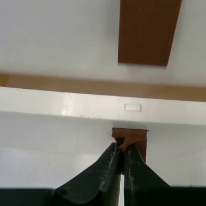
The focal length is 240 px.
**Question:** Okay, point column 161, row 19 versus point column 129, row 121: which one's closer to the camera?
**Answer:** point column 161, row 19

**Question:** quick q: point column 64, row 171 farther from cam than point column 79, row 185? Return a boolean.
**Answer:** True

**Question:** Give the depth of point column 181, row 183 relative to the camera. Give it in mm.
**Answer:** 242

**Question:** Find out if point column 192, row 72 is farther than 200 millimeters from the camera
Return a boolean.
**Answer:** False

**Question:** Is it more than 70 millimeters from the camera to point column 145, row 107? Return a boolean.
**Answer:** True

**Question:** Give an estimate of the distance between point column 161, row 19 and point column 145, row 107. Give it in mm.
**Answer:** 44

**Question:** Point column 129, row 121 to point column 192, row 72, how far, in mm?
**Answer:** 44

